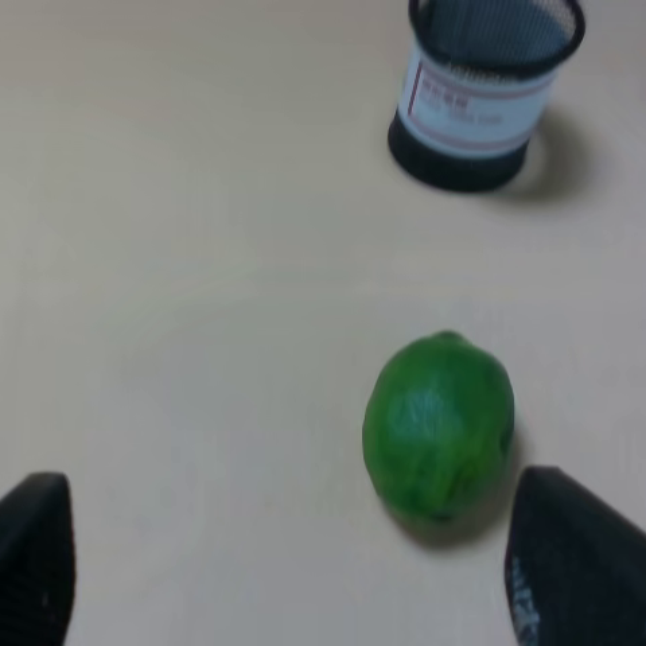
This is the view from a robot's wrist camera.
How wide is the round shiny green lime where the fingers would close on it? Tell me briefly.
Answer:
Roughly 5.9 cm.
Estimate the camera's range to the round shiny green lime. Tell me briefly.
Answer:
About 31.6 cm from the camera.
